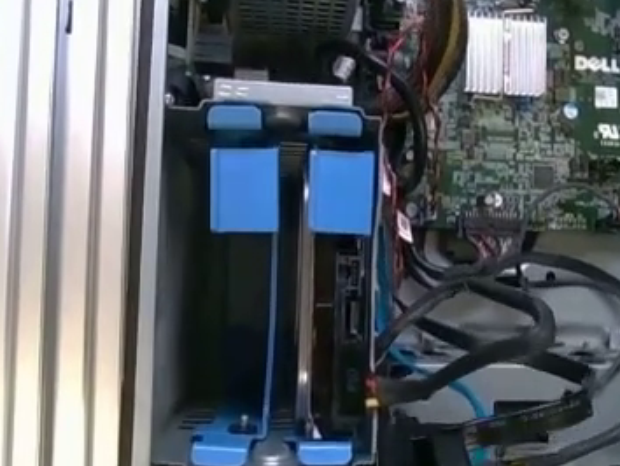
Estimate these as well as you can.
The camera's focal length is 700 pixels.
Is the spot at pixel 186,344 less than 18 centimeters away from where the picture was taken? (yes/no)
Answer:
no
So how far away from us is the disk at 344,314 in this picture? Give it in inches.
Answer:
8.8 inches.
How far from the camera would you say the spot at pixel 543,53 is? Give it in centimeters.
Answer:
It's 36.3 centimeters away.
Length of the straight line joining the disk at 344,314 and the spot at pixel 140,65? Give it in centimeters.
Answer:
The distance is about 9.8 centimeters.
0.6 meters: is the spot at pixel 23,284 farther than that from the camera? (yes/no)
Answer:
no
